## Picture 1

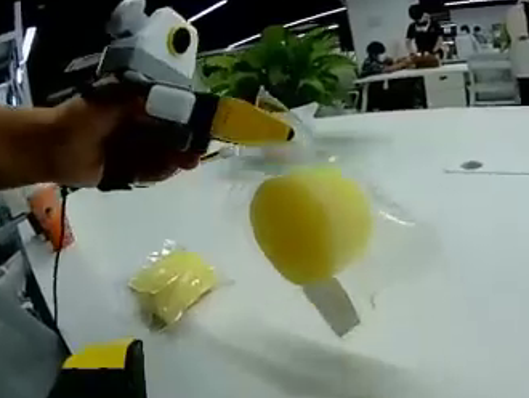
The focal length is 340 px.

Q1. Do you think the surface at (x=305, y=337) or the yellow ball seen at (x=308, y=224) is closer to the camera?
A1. The yellow ball seen at (x=308, y=224).

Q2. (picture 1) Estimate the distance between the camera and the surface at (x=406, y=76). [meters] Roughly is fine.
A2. It's 3.02 m away.

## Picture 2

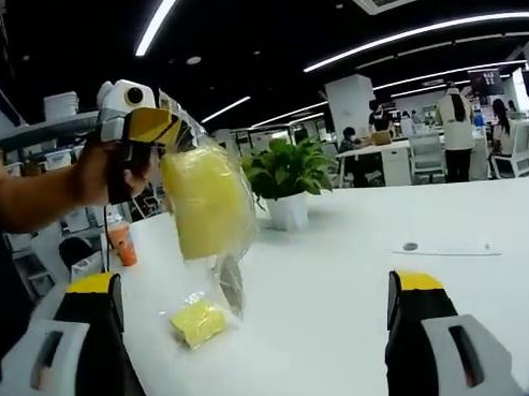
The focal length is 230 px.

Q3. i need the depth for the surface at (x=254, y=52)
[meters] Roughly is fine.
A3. I'd say 3.14 m.

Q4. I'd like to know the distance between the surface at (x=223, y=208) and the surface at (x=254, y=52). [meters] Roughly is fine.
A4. Approximately 3.85 m.

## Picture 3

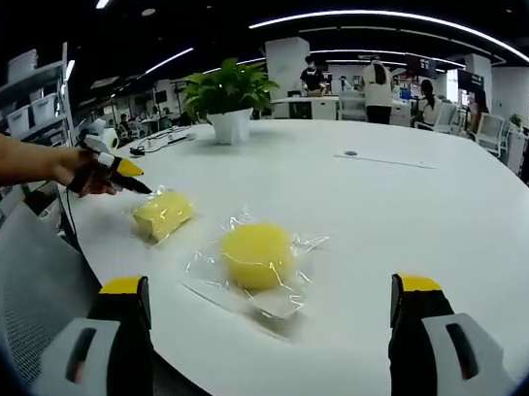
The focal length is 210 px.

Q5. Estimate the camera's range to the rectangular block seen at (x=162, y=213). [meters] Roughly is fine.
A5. 0.30 m or so.

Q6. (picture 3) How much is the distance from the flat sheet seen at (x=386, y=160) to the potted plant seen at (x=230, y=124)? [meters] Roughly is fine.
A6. I'd say 0.54 m.

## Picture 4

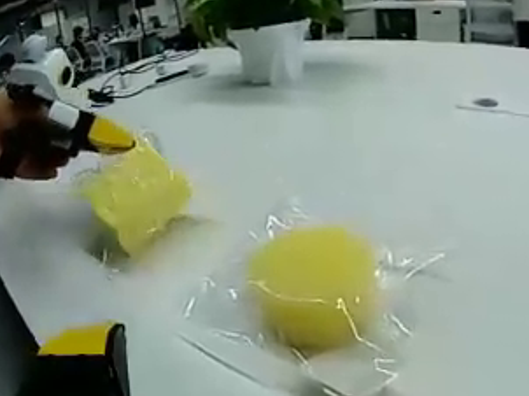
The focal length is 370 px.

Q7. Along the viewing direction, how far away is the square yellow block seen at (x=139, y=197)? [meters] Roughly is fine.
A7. Around 0.34 m.

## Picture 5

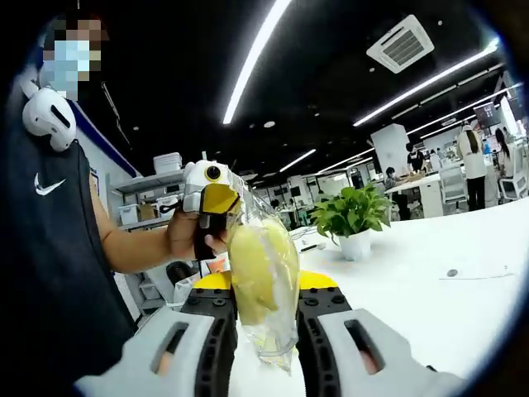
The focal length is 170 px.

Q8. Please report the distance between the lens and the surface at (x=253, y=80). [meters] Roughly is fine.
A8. The depth is 2.09 m.

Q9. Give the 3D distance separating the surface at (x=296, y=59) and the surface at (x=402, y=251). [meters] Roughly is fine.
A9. I'd say 2.36 m.

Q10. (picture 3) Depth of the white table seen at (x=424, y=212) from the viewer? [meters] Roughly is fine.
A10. Estimated at 0.27 m.

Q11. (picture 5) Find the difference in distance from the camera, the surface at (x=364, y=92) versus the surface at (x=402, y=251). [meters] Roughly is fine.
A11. By about 2.08 m.

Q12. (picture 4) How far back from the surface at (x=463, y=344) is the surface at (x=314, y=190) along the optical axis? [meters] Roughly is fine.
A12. My estimate is 0.19 m.

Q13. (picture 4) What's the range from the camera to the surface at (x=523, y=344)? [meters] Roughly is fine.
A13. The camera is 0.17 m from the surface at (x=523, y=344).

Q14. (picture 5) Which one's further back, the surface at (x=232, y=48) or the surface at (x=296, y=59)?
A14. Looks like the surface at (x=296, y=59).

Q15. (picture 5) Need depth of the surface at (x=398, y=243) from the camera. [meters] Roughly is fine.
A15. It's about 0.61 m away.

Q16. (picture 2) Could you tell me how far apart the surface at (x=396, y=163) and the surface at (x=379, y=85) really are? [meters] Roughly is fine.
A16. ~3.87 m

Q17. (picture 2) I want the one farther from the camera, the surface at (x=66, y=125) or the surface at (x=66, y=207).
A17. The more distant is the surface at (x=66, y=125).

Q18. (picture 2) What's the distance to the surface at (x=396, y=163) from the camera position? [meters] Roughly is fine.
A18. Roughly 2.73 m.

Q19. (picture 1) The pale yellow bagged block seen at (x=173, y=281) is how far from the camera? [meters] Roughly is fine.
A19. 0.36 m, roughly.

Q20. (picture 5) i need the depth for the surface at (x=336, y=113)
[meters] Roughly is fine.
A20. That's 3.43 m.

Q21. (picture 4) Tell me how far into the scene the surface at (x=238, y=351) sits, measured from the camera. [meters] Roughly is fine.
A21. Roughly 0.22 m.

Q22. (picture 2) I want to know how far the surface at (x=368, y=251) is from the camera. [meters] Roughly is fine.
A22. Somewhere near 0.52 m.

